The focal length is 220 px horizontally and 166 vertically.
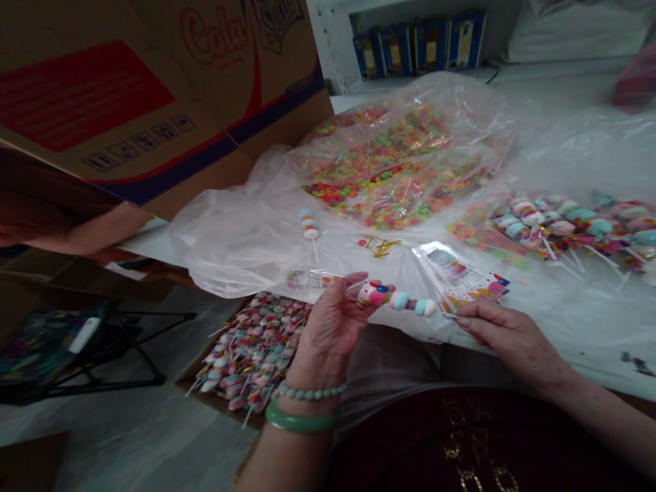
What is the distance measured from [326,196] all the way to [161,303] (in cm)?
136.2

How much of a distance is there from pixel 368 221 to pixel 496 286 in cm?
27.3

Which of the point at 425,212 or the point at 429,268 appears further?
the point at 425,212

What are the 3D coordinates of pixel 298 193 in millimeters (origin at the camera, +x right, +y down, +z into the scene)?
(-61, -165, 542)

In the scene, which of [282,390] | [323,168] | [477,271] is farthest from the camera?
[323,168]

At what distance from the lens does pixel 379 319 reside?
296mm

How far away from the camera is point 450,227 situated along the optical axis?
37.1 cm

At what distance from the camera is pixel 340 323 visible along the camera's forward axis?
263 millimetres

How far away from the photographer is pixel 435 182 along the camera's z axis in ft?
1.413

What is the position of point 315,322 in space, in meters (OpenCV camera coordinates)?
(-0.011, 0.115, 0.258)

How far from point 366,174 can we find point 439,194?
0.204 m

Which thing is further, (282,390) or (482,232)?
(482,232)

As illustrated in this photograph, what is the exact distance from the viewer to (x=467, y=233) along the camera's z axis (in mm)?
345

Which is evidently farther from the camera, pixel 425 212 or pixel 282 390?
pixel 425 212

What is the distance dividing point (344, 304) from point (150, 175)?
0.491m

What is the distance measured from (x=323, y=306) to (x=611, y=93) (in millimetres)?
919

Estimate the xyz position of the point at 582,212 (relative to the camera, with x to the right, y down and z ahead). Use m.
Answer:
(0.373, -0.066, 0.247)

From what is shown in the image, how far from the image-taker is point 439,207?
417 millimetres

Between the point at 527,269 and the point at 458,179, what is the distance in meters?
0.272

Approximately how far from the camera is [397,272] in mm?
337

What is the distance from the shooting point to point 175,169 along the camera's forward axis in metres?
0.531

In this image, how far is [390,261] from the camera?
0.363 metres

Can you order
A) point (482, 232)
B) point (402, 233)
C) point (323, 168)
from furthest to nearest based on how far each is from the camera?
point (323, 168) > point (402, 233) > point (482, 232)
